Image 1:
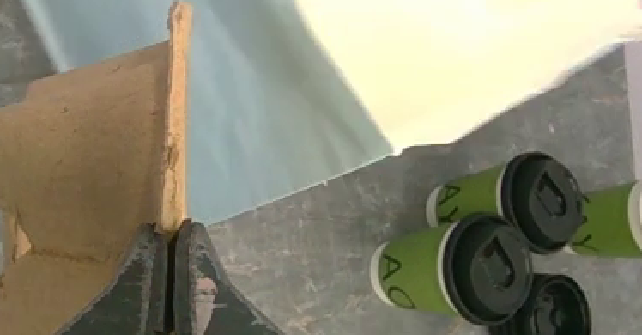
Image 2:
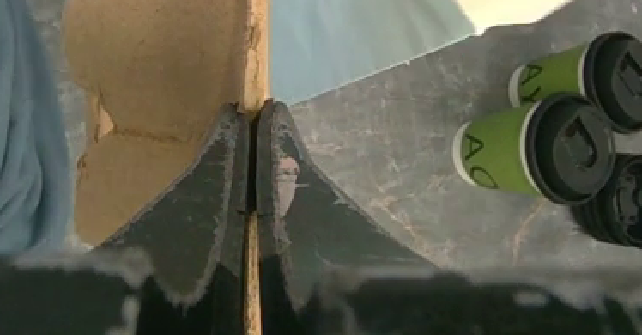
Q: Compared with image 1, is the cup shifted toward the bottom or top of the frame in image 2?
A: top
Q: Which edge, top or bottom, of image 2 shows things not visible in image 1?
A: bottom
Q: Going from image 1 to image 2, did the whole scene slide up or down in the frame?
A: up
